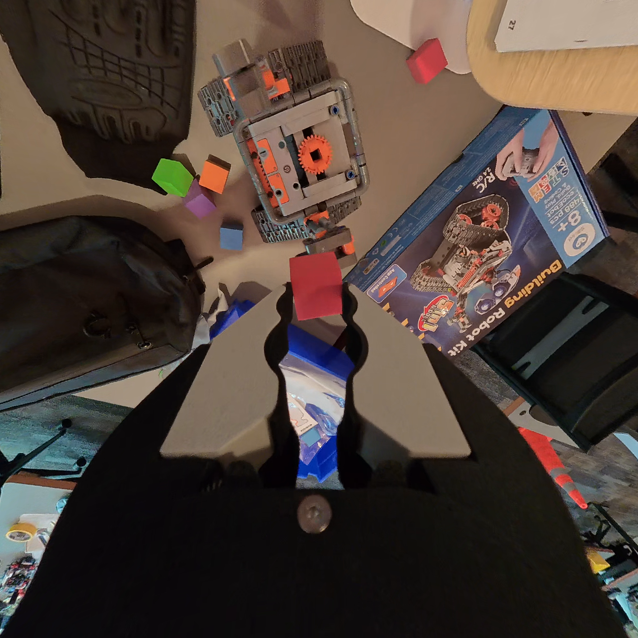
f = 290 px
Depth comparison of pixel <330, 436> and pixel <336, 517>: the farther is pixel <330, 436>.
Pixel <347, 108> is at a depth of 22.4 centimetres.
Taking pixel <371, 354> as the reference, pixel <331, 54> is farther away by 20.1 centimetres.
Along the camera's viewing axis, pixel <257, 26> is 27.1 centimetres out.
Pixel <409, 78> has a depth from the camera of 31.3 centimetres.
